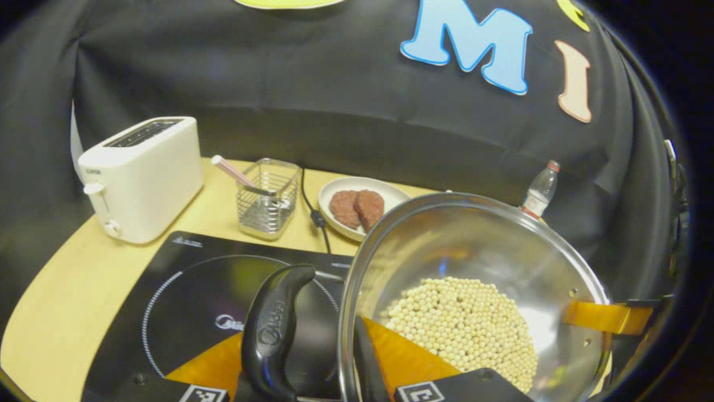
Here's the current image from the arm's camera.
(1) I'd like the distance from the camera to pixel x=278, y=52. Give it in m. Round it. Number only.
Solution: 0.41
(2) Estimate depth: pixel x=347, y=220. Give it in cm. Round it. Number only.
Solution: 40
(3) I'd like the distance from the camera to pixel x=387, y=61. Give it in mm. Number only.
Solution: 439
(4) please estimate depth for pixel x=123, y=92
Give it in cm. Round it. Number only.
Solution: 37
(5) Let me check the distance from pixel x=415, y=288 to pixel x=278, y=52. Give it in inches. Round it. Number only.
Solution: 20
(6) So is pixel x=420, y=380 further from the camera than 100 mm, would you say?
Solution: No
